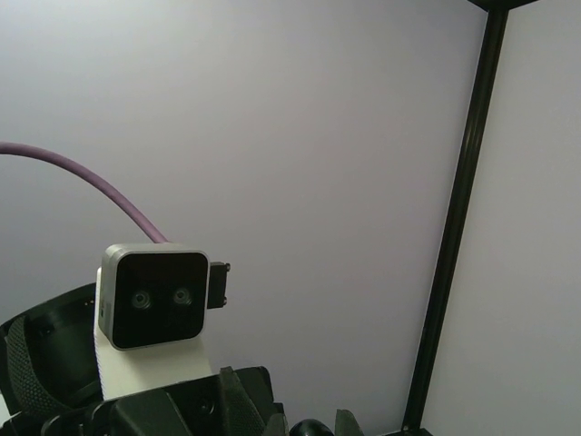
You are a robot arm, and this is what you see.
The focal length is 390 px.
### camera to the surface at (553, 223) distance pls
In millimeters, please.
Approximately 678 mm.

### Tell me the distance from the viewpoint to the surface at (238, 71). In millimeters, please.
Somewhere near 619 mm.

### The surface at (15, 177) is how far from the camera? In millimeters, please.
About 518 mm.

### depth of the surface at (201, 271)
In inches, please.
Close to 7.1 in.

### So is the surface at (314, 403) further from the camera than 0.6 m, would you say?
yes

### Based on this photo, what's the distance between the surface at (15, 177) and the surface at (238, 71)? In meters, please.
About 0.343 m apart.

